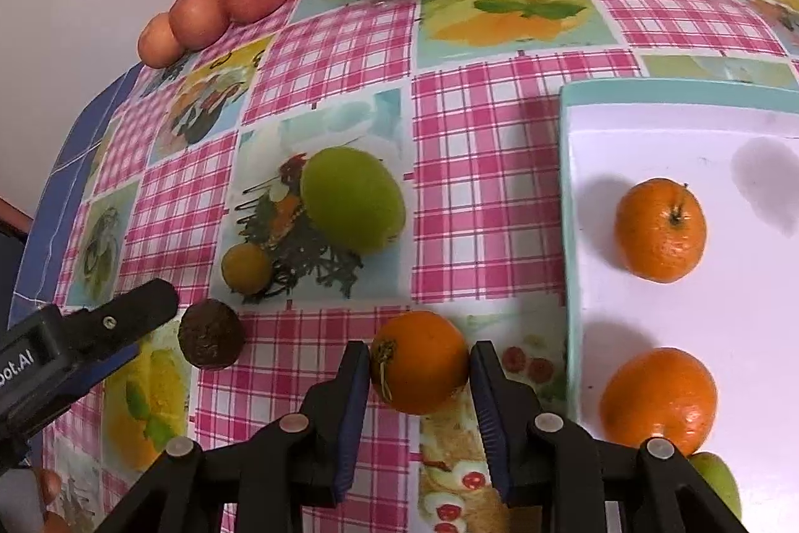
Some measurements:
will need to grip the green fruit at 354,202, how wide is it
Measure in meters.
Probably around 0.04 m.

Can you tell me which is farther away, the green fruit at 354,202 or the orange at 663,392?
That's the green fruit.

